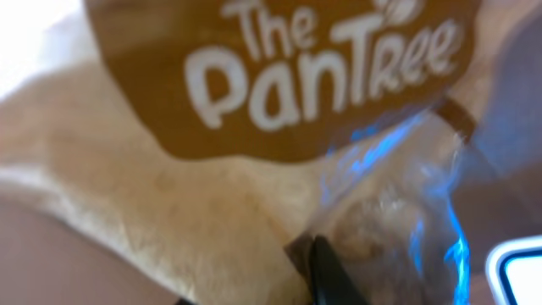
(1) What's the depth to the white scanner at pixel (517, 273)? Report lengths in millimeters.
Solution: I'd estimate 194 mm.
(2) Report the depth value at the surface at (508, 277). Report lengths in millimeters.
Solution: I'd estimate 197 mm.
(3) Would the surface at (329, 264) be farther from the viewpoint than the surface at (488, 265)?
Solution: No.
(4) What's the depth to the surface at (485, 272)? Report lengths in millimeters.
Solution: Roughly 209 mm from the viewpoint.
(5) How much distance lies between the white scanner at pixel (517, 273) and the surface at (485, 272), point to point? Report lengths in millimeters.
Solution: approx 19 mm
